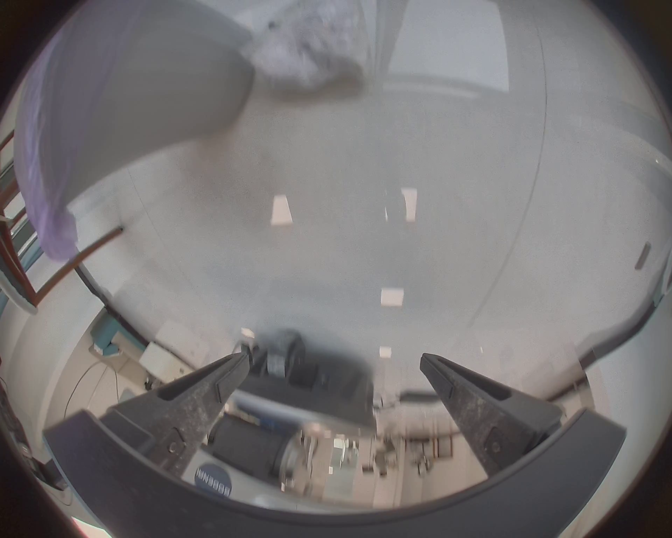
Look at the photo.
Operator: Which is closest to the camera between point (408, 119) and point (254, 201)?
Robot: point (408, 119)
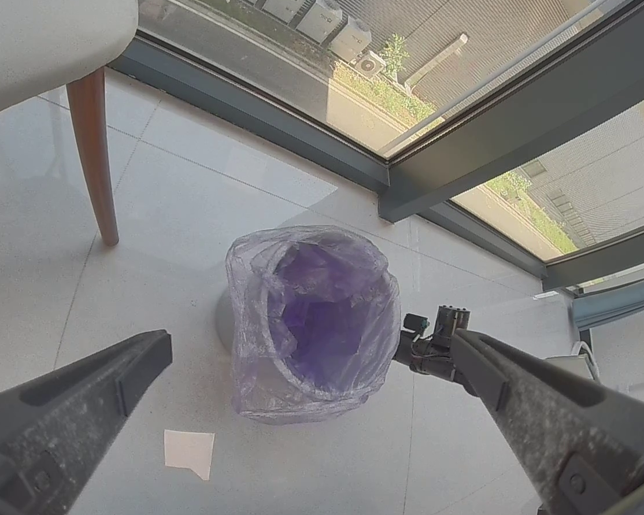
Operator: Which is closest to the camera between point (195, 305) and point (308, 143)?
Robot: point (195, 305)
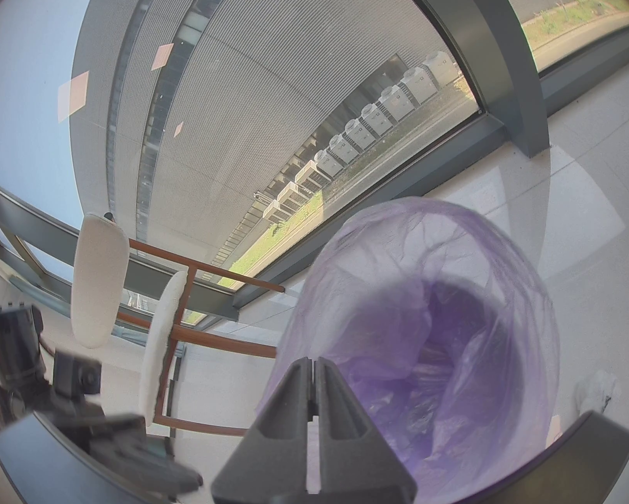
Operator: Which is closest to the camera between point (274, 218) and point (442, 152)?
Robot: point (442, 152)
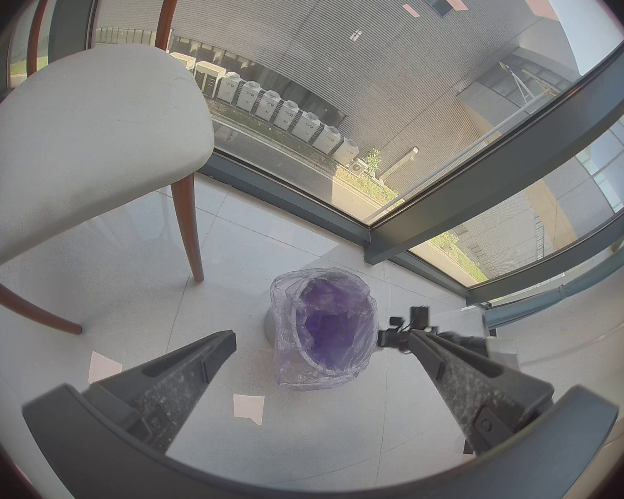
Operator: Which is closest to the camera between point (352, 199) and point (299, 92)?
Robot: point (299, 92)
